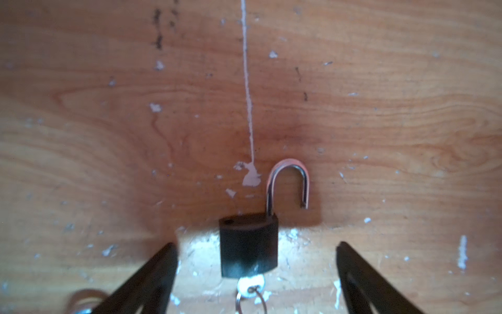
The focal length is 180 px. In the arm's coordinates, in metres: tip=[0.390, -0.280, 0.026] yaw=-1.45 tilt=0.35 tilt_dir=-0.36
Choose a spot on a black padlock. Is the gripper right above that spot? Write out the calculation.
Black padlock: pixel (248, 245)
Spot straight below the gripper: (253, 252)
Offset right in the picture ≈ -0.003 m
Offset up in the picture ≈ 0.005 m
Picture right, in the arm's axes = (cos(yaw), sin(yaw)) = (cos(-1.45), sin(-1.45)) = (0.121, -0.993)
Picture up, in the arm's axes = (-sin(yaw), cos(yaw)) = (0.993, 0.121)
Move = offset right · picture right + offset up · picture up = -0.003 · (0.121, -0.993) + 0.005 · (0.993, 0.121) = (0.005, 0.004) m
New position = tip + move = (0.390, -0.280) + (0.005, 0.004) = (0.395, -0.276) m
Distance to move = √(0.005² + 0.004²) = 0.006 m
Lined up (within 0.02 m)? 0.006 < 0.02, so yes
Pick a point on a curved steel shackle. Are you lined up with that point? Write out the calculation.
Curved steel shackle: pixel (289, 163)
Spot straight below the gripper: (253, 252)
Offset right in the picture ≈ 0.022 m
Offset up in the picture ≈ 0.043 m
Picture right, in the arm's axes = (cos(yaw), sin(yaw)) = (cos(-1.45), sin(-1.45)) = (0.121, -0.993)
Picture up, in the arm's axes = (-sin(yaw), cos(yaw)) = (0.993, 0.121)
Move = offset right · picture right + offset up · picture up = 0.022 · (0.121, -0.993) + 0.043 · (0.993, 0.121) = (0.045, -0.017) m
New position = tip + move = (0.390, -0.280) + (0.045, -0.017) = (0.435, -0.297) m
Distance to move = √(0.045² + (-0.017)²) = 0.048 m
Lined up (within 0.02 m)? 0.048 ≥ 0.02, so no
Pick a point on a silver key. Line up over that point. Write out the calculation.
Silver key: pixel (251, 284)
Spot straight below the gripper: (253, 252)
Offset right in the picture ≈ 0.000 m
Offset up in the picture ≈ -0.029 m
Picture right, in the arm's axes = (cos(yaw), sin(yaw)) = (cos(-1.45), sin(-1.45)) = (0.121, -0.993)
Picture up, in the arm's axes = (-sin(yaw), cos(yaw)) = (0.993, 0.121)
Move = offset right · picture right + offset up · picture up = 0.000 · (0.121, -0.993) + (-0.029) · (0.993, 0.121) = (-0.029, -0.004) m
New position = tip + move = (0.390, -0.280) + (-0.029, -0.004) = (0.361, -0.284) m
Distance to move = √((-0.029)² + (-0.004)²) = 0.029 m
Lined up before moving (within 0.02 m)? 0.029 ≥ 0.02, so no
